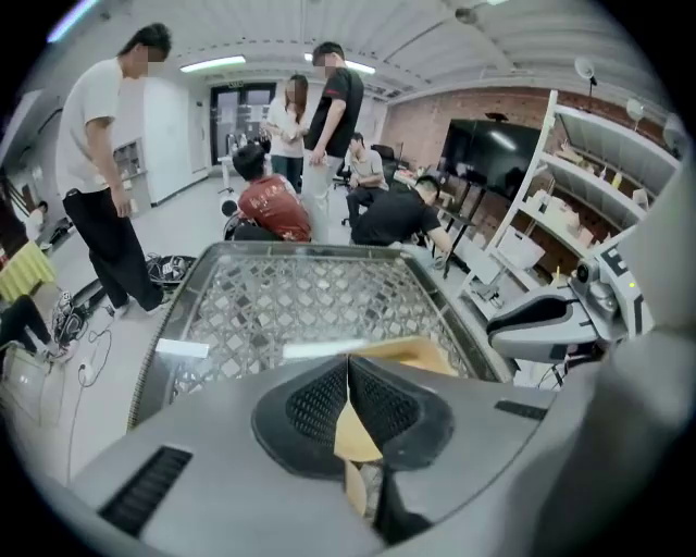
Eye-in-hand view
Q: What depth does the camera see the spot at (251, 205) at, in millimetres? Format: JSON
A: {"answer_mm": 859}
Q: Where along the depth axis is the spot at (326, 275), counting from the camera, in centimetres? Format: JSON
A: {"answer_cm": 38.0}
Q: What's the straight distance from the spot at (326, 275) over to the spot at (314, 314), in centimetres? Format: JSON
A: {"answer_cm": 11.1}
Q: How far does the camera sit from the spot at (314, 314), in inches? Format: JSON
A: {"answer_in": 11.7}
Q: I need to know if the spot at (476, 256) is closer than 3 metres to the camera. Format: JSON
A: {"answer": true}
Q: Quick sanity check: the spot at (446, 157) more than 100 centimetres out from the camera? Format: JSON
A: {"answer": true}
